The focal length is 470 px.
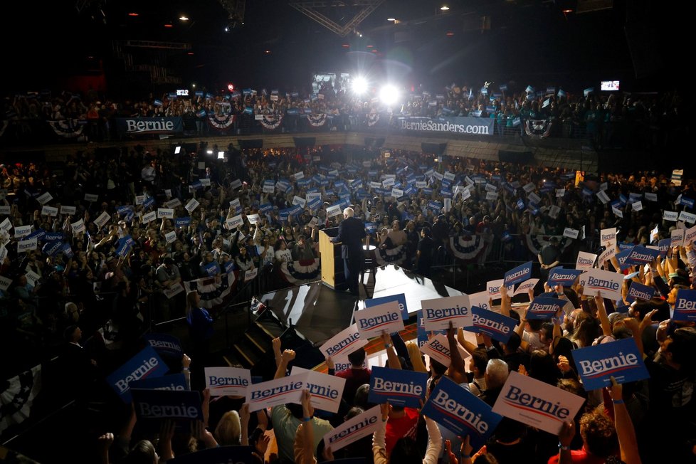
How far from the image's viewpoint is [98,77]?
3234 cm

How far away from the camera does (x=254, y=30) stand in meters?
31.5

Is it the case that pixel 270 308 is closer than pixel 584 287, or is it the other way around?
pixel 584 287

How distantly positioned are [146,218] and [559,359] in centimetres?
1082

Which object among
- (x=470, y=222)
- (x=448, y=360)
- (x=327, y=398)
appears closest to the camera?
(x=327, y=398)

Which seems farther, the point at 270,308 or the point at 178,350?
the point at 270,308

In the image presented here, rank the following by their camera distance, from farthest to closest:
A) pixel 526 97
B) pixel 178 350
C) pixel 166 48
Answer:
pixel 166 48
pixel 526 97
pixel 178 350

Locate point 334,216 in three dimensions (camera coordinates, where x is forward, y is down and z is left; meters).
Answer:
(14.32, -0.46, 0.42)

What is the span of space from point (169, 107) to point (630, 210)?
2020cm

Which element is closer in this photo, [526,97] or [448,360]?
[448,360]

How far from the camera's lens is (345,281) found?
10328mm

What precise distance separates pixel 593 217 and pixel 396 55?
23.8 m

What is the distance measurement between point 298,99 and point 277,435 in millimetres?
25573

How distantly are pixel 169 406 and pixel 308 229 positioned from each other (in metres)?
9.91

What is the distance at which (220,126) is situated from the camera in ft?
77.4

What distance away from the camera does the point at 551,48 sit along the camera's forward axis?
26.7m

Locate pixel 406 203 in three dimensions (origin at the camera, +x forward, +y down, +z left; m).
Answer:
(16.39, -1.00, -2.04)

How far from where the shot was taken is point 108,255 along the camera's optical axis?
36.7ft

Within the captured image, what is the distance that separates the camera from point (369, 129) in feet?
91.5

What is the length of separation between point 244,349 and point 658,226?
10404 mm

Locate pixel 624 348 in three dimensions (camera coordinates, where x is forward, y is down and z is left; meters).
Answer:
(3.82, 0.94, -2.24)

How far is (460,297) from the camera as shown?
16.6 feet

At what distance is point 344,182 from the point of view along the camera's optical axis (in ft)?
55.9
